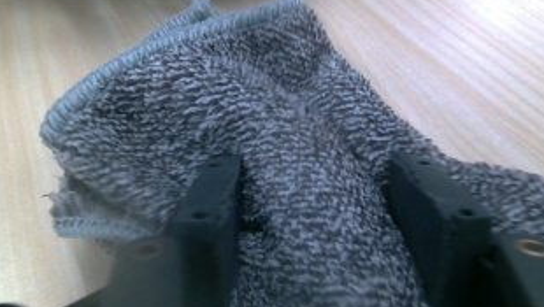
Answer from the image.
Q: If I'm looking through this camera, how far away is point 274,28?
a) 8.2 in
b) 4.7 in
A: b
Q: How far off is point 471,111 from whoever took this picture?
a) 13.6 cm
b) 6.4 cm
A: a
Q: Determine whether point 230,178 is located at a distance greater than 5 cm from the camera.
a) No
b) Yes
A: b
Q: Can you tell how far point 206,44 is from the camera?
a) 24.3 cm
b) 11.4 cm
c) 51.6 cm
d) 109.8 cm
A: b
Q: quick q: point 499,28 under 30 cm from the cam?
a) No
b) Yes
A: b
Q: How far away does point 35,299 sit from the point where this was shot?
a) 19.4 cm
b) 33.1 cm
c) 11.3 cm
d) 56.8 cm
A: c
